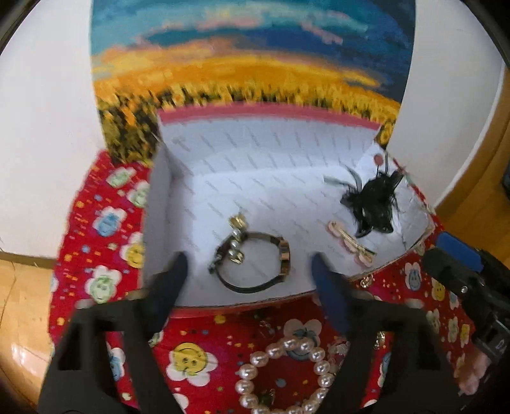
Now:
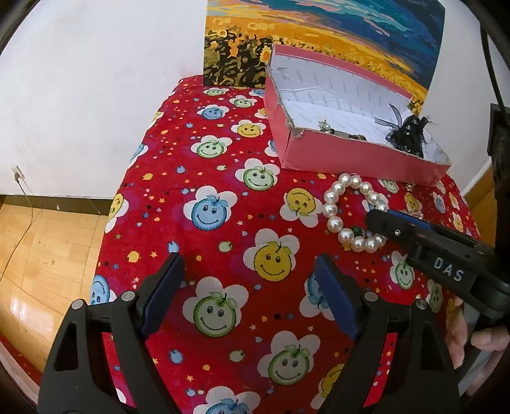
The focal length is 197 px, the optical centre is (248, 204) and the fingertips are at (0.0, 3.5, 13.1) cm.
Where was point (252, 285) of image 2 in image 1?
out of view
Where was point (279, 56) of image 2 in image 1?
[169, 126]
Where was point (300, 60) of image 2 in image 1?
[200, 122]
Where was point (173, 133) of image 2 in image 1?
[73, 264]
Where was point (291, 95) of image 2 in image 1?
[203, 166]
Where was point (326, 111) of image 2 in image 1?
[253, 182]
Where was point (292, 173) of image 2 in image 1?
[180, 323]
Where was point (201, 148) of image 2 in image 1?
[93, 288]
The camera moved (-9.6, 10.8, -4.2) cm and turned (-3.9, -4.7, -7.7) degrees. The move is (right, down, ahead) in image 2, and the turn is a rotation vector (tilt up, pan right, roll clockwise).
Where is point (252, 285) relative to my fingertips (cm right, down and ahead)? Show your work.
Same point in image 1: out of view, so can't triangulate
Estimated depth ~ 12.2 cm
Right of the camera ~ 0.3 cm
Down from the camera ~ 5.3 cm
From the fingertips = (right, down, depth) - fingertips = (0.3, 5.3, 12.2) - (0.0, 3.5, 13.1) = (0.3, 1.8, -0.9) cm
Would the fingertips close on that exact spot? maybe
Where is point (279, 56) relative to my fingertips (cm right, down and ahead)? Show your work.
Same point in image 1: (169, 126)
Lens distortion: too large to triangulate
Estimated depth ~ 21.6 cm
Right of the camera ~ 4.3 cm
Down from the camera ~ -20.7 cm
From the fingertips = (right, down, depth) - fingertips = (4.3, -20.7, 21.6) - (0.0, 3.5, 13.1) = (4.3, -24.2, 8.5) cm
Would the fingertips close on that exact spot? no
